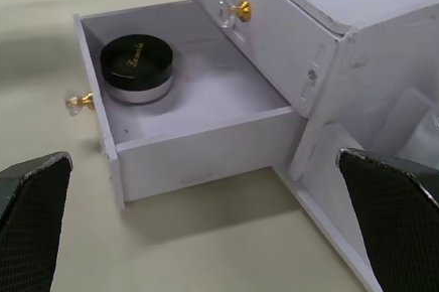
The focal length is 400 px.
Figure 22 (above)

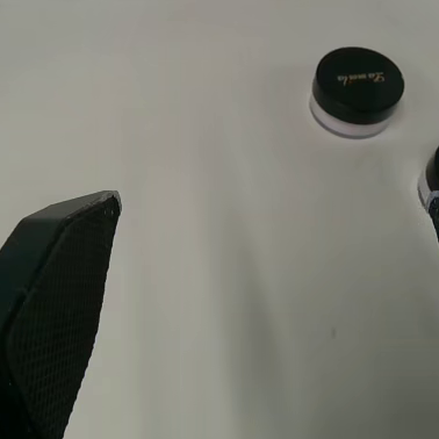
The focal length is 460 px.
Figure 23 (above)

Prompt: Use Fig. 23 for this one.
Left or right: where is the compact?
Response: Right.

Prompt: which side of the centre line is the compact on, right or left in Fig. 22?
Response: Left.

